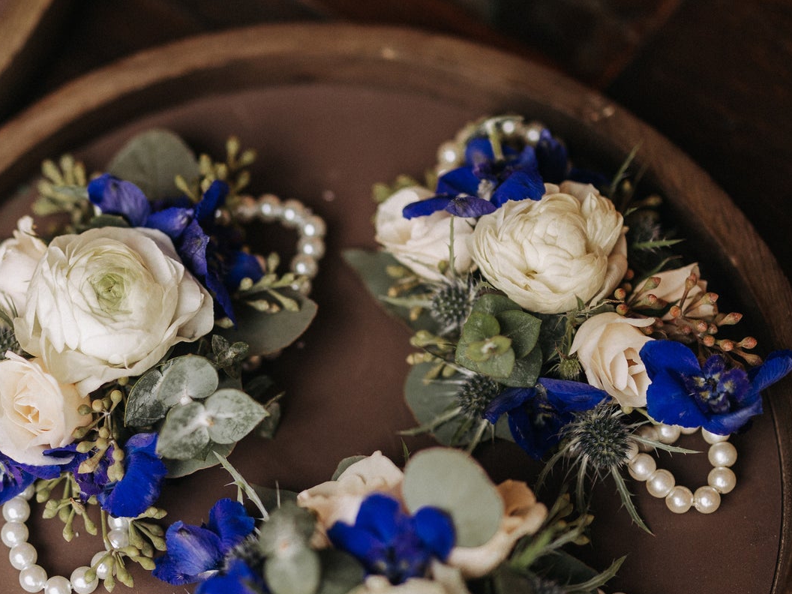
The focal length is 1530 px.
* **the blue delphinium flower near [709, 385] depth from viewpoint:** 419 mm
